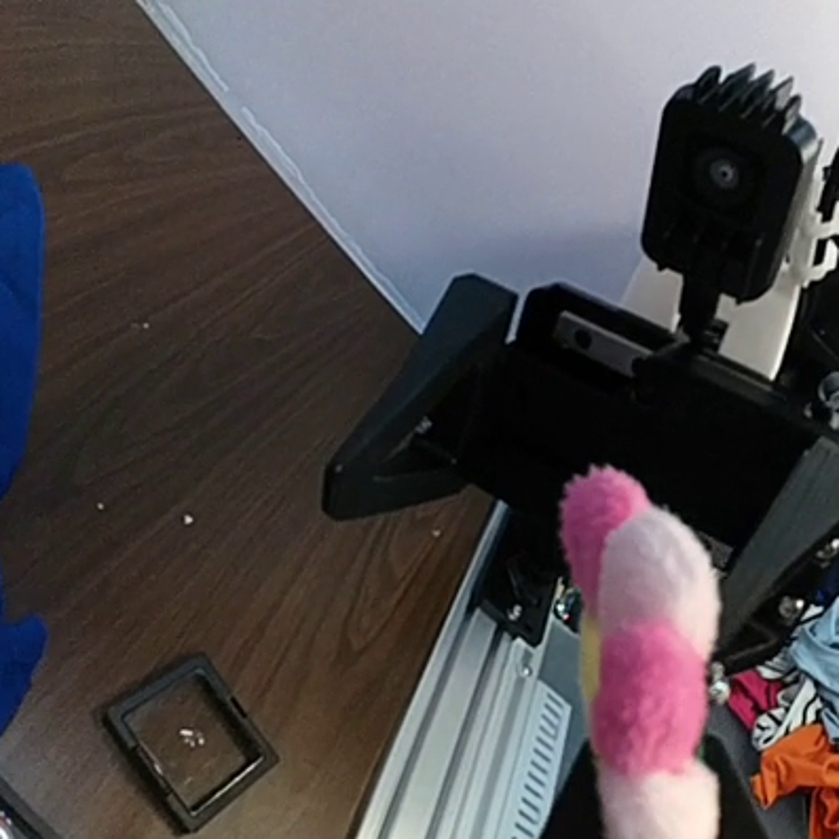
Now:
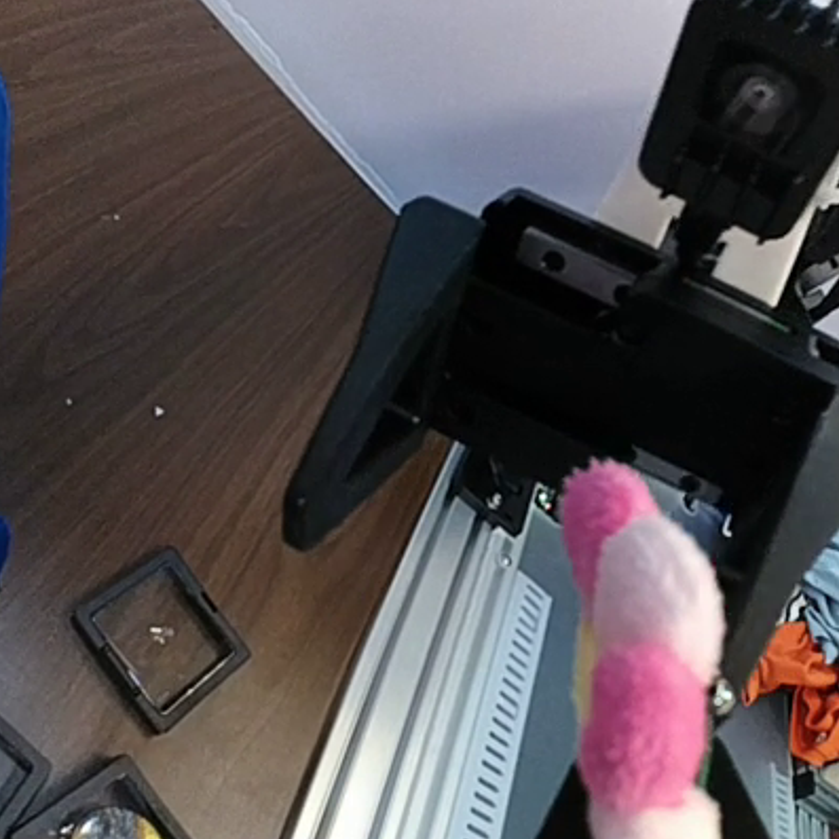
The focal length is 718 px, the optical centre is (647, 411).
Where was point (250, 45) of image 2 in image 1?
[272, 156]
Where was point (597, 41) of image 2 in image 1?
[608, 159]
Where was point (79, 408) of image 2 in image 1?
[110, 513]
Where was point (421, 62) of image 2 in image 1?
[438, 178]
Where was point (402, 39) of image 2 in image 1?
[420, 155]
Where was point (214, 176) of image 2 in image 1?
[240, 288]
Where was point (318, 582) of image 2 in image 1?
[343, 690]
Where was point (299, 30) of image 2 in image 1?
[319, 143]
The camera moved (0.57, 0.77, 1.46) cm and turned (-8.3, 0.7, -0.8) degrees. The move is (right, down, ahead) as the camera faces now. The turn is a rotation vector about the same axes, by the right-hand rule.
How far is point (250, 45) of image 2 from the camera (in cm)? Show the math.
In image 1: (272, 156)
Lens distortion: too large to triangulate
Depth ≈ 58.4 cm
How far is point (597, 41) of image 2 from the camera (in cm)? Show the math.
In image 1: (608, 159)
Lens distortion: too large to triangulate
Depth ≈ 60.8 cm
